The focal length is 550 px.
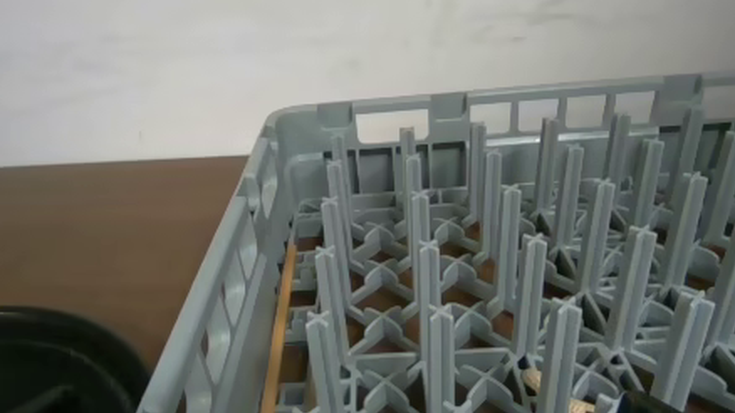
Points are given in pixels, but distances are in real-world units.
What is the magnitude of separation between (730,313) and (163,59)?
564 mm

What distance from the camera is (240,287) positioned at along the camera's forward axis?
11.56 inches

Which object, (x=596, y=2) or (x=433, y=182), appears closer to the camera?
(x=433, y=182)

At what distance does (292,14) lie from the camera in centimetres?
56.7

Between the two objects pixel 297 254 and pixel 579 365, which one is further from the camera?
pixel 297 254

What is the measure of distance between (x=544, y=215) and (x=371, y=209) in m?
0.14

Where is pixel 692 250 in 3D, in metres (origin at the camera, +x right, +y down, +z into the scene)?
(0.219, 0.030, 0.372)

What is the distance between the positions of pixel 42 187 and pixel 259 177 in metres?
0.40

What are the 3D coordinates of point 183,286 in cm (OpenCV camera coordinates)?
(-14.5, 6.3, 42.5)

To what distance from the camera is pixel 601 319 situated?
1.070ft

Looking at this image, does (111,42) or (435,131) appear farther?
(111,42)

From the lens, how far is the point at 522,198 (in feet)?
1.52

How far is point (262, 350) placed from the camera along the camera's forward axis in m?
0.32

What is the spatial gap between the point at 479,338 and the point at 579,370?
0.210 feet

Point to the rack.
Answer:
(521,235)

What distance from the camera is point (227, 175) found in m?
0.60

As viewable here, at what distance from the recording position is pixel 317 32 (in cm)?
57.5

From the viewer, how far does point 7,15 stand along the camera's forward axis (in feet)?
1.92
